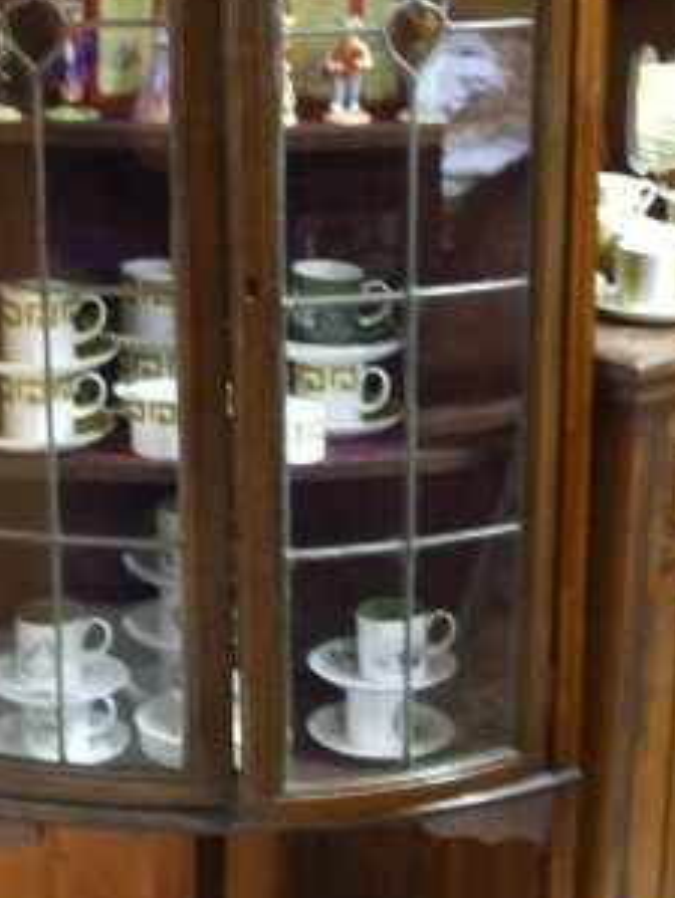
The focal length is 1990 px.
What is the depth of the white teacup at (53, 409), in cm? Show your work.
Endpoints: (0, 402), (106, 402)
True size ≈ 9.3 cm
Size in the image = 106 − 0 = 106 px
Depth = focal length × true size ÷ size in the image = 1990 × 9.3 ÷ 106 = 174.6 cm
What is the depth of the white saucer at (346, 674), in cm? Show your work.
Endpoints: (306, 662), (456, 668)
True size ≈ 13.5 cm
Size in the image = √((456 − 306)² + (668 − 662)²) = 150 px
Depth = focal length × true size ÷ size in the image = 1990 × 13.5 ÷ 150 = 179.1 cm
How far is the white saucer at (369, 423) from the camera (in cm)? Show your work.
Endpoints: (327, 434), (403, 414)
True size ≈ 6.8 cm
Size in the image = √((403 − 327)² + (434 − 414)²) = 79 px
Depth = focal length × true size ÷ size in the image = 1990 × 6.8 ÷ 79 = 171.3 cm
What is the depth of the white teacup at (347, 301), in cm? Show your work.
Endpoints: (288, 310), (394, 310)
True size ≈ 8.9 cm
Size in the image = 394 − 288 = 106 px
Depth = focal length × true size ÷ size in the image = 1990 × 8.9 ÷ 106 = 167.1 cm
